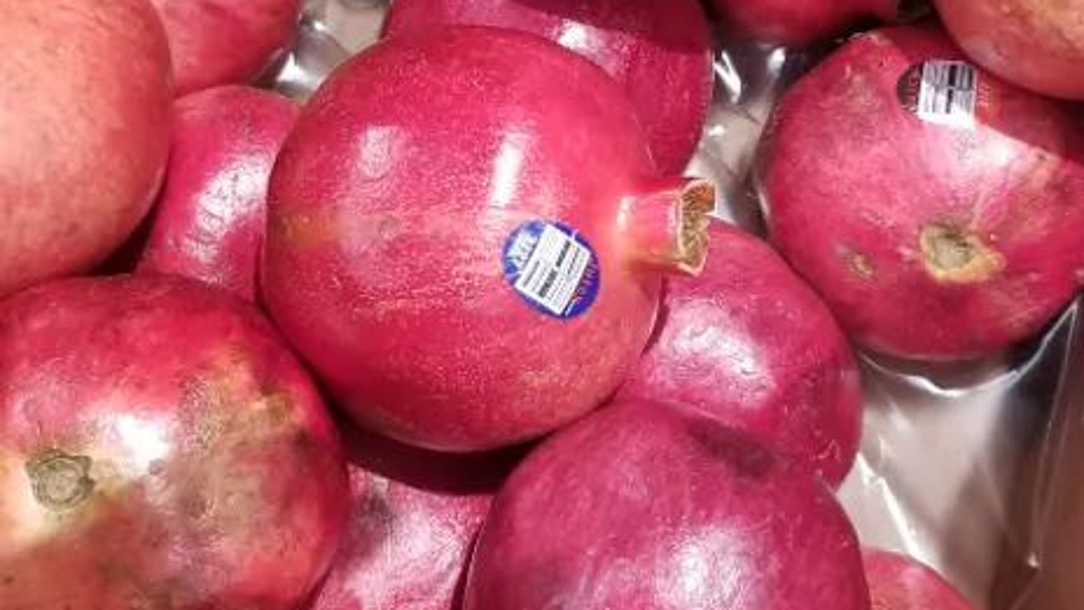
Query: Before I do anything, I need to know how wide the pomegranate seen at x=470, y=237 is. [centimetres]
Result: 9.3 centimetres
Query: How far into the scene is the pomegranate seen at x=470, y=237, counting from the camera, in centimetres?
Result: 52.4 centimetres
